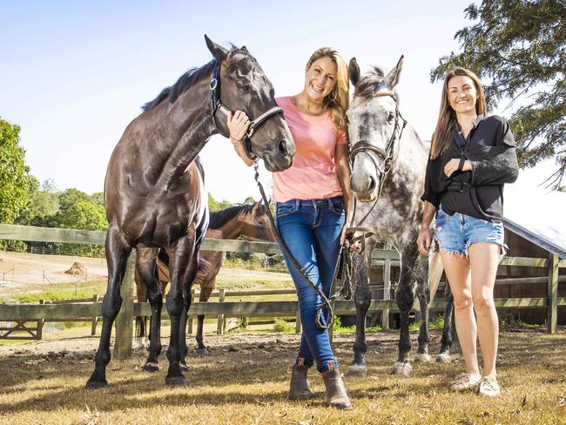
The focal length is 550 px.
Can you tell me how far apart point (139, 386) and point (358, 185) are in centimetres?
208

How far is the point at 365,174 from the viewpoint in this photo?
135 inches

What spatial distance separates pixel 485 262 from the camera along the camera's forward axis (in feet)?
10.4

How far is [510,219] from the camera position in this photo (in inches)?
463

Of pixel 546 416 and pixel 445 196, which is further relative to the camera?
pixel 445 196

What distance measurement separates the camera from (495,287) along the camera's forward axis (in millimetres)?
12852

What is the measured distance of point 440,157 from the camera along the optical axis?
3.50m

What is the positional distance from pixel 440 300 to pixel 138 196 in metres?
5.75

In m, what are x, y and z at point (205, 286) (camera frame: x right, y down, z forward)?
(-1.14, 1.09, 8.21)

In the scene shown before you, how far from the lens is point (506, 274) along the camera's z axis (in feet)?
42.0

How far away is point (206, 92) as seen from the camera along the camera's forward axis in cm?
393

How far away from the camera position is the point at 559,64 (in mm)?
9172

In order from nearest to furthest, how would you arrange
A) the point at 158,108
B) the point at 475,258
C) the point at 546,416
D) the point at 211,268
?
the point at 546,416, the point at 475,258, the point at 158,108, the point at 211,268

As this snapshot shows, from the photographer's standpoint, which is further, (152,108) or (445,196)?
(152,108)

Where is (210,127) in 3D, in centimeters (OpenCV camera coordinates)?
(-52, -61, 395)

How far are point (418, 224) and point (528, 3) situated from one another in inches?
240

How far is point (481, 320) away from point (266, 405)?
135 cm

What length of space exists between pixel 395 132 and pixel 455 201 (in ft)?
3.16

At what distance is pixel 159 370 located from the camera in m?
4.73

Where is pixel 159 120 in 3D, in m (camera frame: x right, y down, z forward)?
(-0.93, -0.69, 4.17)

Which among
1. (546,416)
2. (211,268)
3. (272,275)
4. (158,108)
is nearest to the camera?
(546,416)

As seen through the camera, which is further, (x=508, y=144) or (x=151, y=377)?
(x=151, y=377)

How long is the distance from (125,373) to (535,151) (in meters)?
7.84
